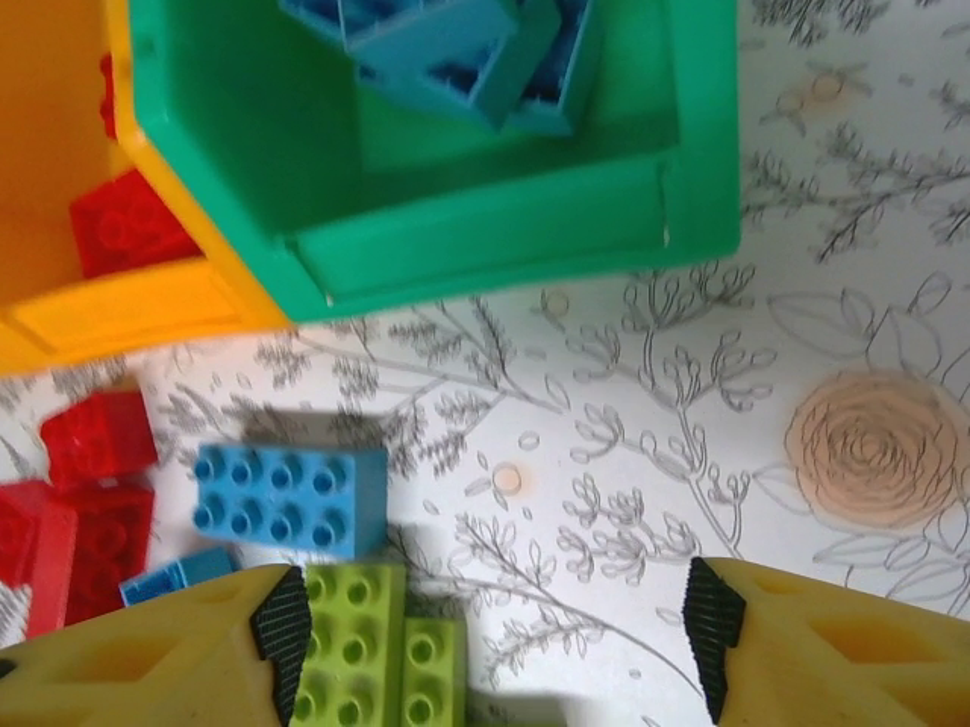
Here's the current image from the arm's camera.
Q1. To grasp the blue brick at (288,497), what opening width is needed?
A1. 3.0 cm

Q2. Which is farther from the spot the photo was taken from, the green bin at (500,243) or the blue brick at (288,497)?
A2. The blue brick

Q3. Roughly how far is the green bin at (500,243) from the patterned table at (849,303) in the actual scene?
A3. 8.9 cm

